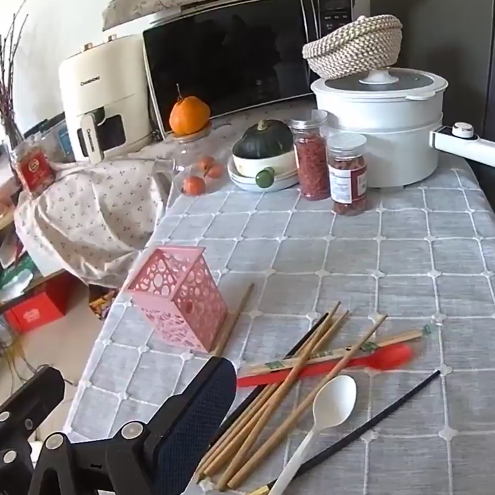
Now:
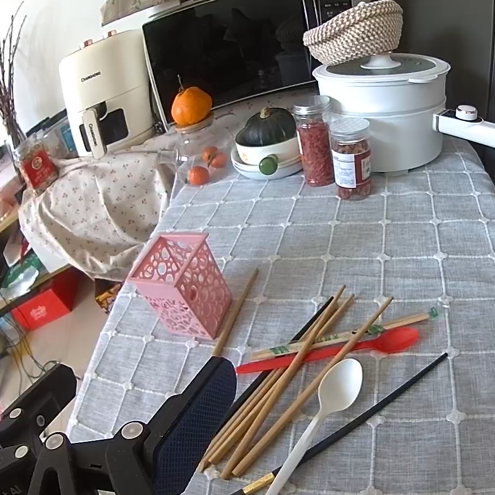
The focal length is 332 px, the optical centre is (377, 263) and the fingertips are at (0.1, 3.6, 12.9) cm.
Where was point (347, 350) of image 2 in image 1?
[342, 366]
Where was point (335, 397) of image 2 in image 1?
[329, 413]
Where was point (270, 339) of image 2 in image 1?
[265, 353]
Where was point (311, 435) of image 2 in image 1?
[306, 449]
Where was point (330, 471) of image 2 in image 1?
[324, 484]
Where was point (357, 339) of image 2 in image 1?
[351, 356]
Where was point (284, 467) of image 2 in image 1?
[279, 480]
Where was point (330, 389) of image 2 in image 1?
[325, 405]
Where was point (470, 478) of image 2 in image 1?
[461, 492]
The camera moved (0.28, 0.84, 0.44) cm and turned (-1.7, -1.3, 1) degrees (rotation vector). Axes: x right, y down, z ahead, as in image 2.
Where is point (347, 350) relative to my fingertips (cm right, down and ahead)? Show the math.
Same point in image 1: (342, 366)
Lens distortion: small
With the camera's turn undone = (342, 366) rotated by (1.7, 1.3, -1) degrees = (352, 356)
Disparity in y = 356 - 350 = 6 px, too small to triangulate
Depth: about 30.8 cm
Right of the camera = (x - centre x) * depth / focal length = (347 - 377) * 30.8 / 332 = -2.8 cm
Down from the camera = (y - centre y) * depth / focal length = (350 - 263) * 30.8 / 332 = 8.1 cm
From the fingertips = (right, down, depth) - fingertips = (-2.8, 8.1, 30.8) - (0.1, 3.6, 12.9) = (-2.9, 4.5, 17.9) cm
Between the fingers? no
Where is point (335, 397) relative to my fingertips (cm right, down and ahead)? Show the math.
Same point in image 1: (329, 413)
Lens distortion: too large to triangulate
Depth: about 27.9 cm
Right of the camera: about -3.8 cm
Down from the camera: about 12.1 cm
From the fingertips = (right, down, depth) - fingertips = (-3.8, 12.1, 27.9) - (0.1, 3.6, 12.9) = (-3.9, 8.5, 15.0) cm
Between the fingers? no
